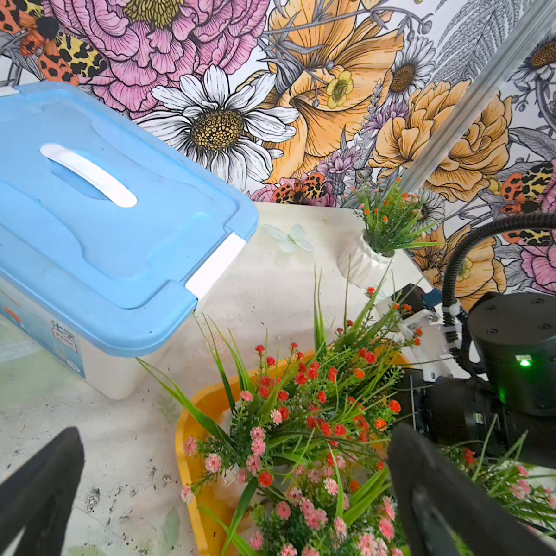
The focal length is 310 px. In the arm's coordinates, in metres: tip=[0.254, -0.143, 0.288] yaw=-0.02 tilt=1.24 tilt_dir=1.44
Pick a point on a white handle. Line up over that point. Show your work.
White handle: at (53, 151)
Where the gripper would land: (144, 535)
Error right in the picture ≈ -0.164 m
Error up in the picture ≈ 0.273 m
Picture right, in the arm's axes = (cos(yaw), sin(yaw)) = (cos(-0.02), sin(-0.02)) = (1.000, -0.020)
Picture up, in the arm's axes = (-sin(yaw), cos(yaw)) = (0.020, 1.000)
Move = error right × picture right + error up × picture up = -0.164 × (1.000, -0.020) + 0.273 × (0.020, 1.000) = (-0.159, 0.276) m
Target = tip + move = (0.254, -0.143) + (-0.159, 0.276) = (0.095, 0.133) m
Length of the move = √((-0.159)² + 0.276²) = 0.319 m
Lined up already (within 0.02 m)? 0.319 ≥ 0.02, so no
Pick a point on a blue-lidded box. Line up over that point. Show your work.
Blue-lidded box: at (93, 232)
Where the gripper would land: (144, 535)
Error right in the picture ≈ -0.098 m
Error up in the picture ≈ 0.180 m
Picture right, in the arm's axes = (cos(yaw), sin(yaw)) = (cos(-0.02), sin(-0.02)) = (1.000, -0.020)
Picture up, in the arm's axes = (-sin(yaw), cos(yaw)) = (0.020, 1.000)
Move = error right × picture right + error up × picture up = -0.098 × (1.000, -0.020) + 0.180 × (0.020, 1.000) = (-0.094, 0.182) m
Target = tip + move = (0.254, -0.143) + (-0.094, 0.182) = (0.160, 0.039) m
Length of the move = √((-0.094)² + 0.182²) = 0.205 m
Lined up already (within 0.02 m)? 0.205 ≥ 0.02, so no
